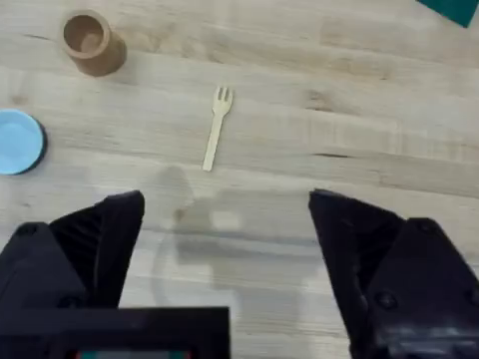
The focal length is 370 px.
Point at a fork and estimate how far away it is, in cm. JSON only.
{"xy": [217, 129], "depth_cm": 46.7}
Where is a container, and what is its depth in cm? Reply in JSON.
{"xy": [91, 42], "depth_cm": 44.4}
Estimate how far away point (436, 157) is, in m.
0.49
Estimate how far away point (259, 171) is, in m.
0.47
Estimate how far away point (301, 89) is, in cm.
48.6
